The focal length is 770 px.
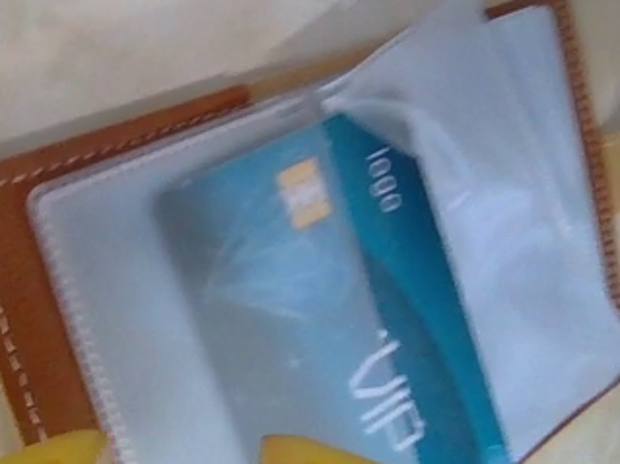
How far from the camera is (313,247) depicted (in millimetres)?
141

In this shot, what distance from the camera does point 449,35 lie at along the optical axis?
16.2cm

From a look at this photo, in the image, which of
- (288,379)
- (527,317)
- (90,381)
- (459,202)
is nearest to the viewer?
(90,381)

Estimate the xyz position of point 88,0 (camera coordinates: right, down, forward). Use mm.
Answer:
(-36, -38, 120)

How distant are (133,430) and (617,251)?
0.479 feet

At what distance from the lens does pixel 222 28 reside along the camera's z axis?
0.138 m

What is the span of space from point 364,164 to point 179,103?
0.035m

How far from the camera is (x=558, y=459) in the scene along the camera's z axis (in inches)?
8.22

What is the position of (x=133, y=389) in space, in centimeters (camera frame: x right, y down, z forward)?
(-2.8, 2.5, 12.0)

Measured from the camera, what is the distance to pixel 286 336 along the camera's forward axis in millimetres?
139

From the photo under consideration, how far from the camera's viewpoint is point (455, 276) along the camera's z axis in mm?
157

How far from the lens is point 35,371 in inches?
4.45

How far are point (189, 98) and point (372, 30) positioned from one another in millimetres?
49

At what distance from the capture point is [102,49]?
0.122 m

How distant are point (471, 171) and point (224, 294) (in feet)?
0.211

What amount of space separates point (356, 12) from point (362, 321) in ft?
0.208

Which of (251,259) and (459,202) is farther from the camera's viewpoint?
(459,202)

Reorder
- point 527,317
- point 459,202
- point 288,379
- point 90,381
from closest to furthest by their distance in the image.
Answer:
point 90,381 < point 288,379 < point 459,202 < point 527,317

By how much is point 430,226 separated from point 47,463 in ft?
0.302

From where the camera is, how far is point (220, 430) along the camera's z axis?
0.131 metres

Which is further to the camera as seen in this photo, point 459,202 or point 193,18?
point 459,202

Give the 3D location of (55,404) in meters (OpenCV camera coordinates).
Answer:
(-0.039, 0.027, 0.115)

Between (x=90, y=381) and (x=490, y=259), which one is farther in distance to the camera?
(x=490, y=259)
